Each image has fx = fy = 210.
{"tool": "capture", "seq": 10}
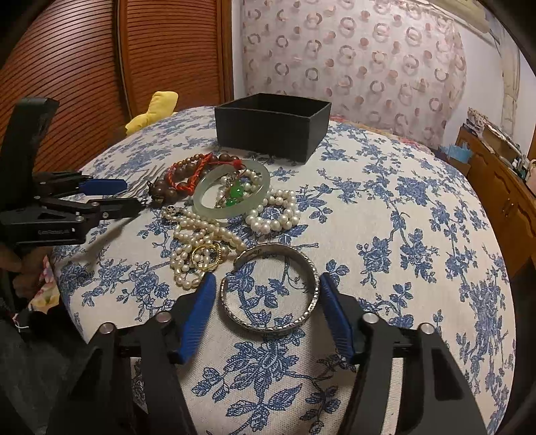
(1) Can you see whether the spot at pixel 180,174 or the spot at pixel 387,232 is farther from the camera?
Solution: The spot at pixel 180,174.
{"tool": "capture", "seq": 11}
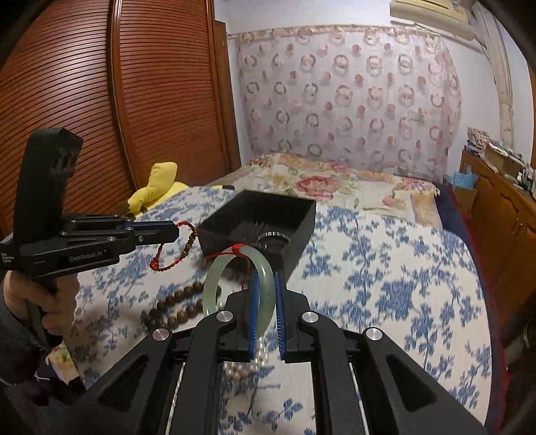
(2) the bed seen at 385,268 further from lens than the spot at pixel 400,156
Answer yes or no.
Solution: No.
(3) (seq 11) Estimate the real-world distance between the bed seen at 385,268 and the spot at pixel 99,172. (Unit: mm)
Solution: 1024 mm.
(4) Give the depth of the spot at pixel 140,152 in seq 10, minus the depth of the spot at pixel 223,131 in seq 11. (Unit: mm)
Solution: -1020 mm.
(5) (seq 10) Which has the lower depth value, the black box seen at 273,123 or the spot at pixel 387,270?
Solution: The spot at pixel 387,270.
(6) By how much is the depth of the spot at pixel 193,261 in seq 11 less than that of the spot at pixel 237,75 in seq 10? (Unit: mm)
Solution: 1557 mm.
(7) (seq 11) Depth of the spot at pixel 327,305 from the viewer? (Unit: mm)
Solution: 215 mm.
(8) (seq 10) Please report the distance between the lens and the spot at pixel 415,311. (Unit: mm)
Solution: 107 mm.
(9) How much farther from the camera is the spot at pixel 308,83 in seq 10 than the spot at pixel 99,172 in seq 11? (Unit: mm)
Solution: 1043 mm.
